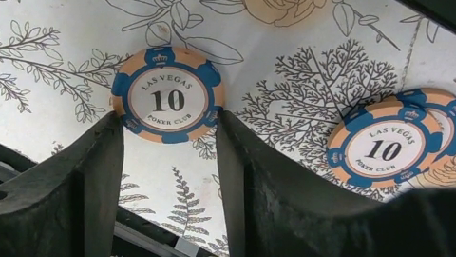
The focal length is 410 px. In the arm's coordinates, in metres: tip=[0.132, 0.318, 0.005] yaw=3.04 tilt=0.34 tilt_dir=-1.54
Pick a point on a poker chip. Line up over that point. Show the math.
Poker chip: pixel (166, 86)
Going straight down, the gripper lands at: (169, 119)
Error right in the image ≈ -0.001 m
Error up in the image ≈ 0.014 m
Image right, in the arm's axes = (cos(yaw), sin(yaw)) = (cos(3.04), sin(3.04)) = (-0.995, 0.101)
Image up, in the arm's axes = (-sin(yaw), cos(yaw)) = (-0.101, -0.995)
Move = error right × image right + error up × image up = -0.001 × (-0.995, 0.101) + 0.014 × (-0.101, -0.995) = (0.000, -0.014) m
Goal = tip + move = (0.132, 0.318) + (0.000, -0.014) = (0.132, 0.304) m
Length of the move = √(0.000² + (-0.014)²) = 0.014 m
Lined up before moving (within 0.02 m)? 0.014 < 0.02, so yes
